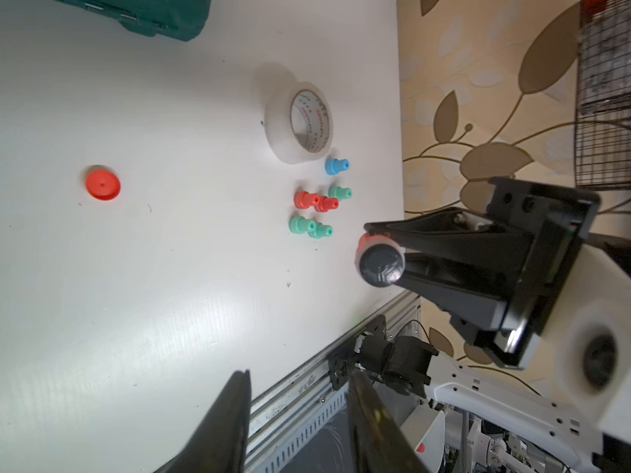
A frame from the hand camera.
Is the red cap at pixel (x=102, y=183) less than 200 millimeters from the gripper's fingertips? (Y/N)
N

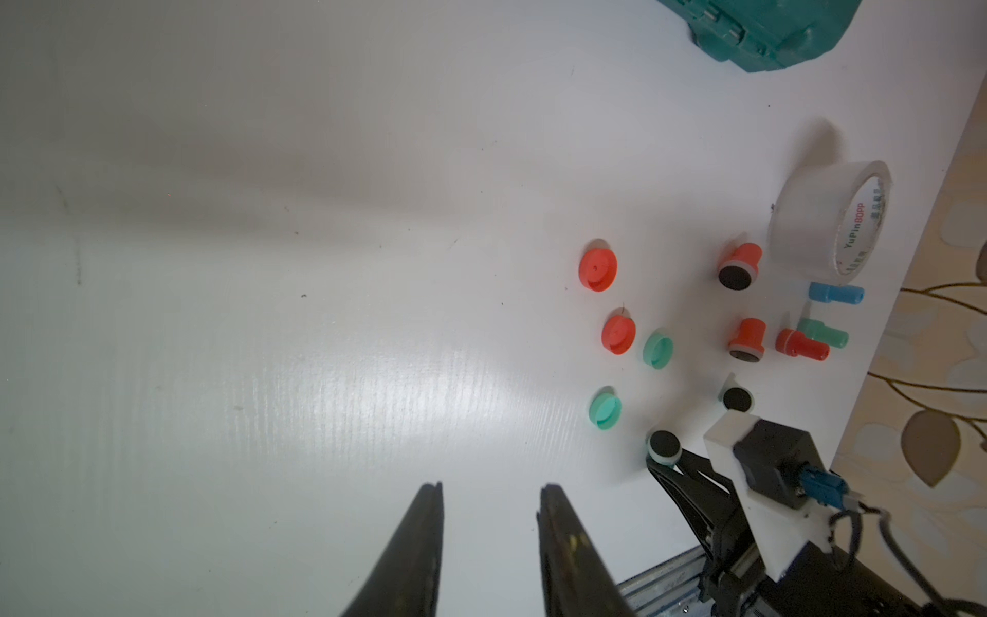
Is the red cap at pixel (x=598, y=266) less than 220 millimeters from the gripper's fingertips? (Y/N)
Y

